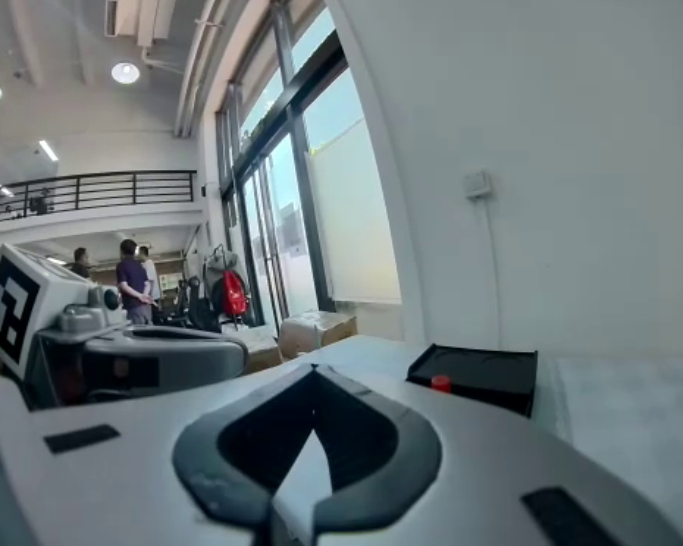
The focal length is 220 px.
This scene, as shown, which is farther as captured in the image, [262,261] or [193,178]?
[193,178]

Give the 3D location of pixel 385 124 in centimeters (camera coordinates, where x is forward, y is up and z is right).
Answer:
(85.6, 65.0, 20.5)

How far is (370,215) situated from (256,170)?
6.093 feet

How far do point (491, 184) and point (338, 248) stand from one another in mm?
1229

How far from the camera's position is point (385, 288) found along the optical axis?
4.903 ft

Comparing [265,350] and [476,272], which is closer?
[476,272]

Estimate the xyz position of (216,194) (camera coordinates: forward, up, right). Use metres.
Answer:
(3.574, 1.453, -2.298)

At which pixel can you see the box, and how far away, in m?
[483,372], 0.395 m

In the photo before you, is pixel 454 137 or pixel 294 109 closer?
pixel 454 137

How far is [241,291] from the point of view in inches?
111.95

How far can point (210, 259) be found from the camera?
2804 mm

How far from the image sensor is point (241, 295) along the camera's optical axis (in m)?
2.825

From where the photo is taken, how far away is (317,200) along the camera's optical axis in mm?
1825

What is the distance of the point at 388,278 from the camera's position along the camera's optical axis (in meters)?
1.462

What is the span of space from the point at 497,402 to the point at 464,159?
0.732 m

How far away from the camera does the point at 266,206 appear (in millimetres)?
2406

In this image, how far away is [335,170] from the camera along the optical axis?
1620 millimetres

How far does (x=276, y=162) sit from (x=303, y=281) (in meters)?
1.333
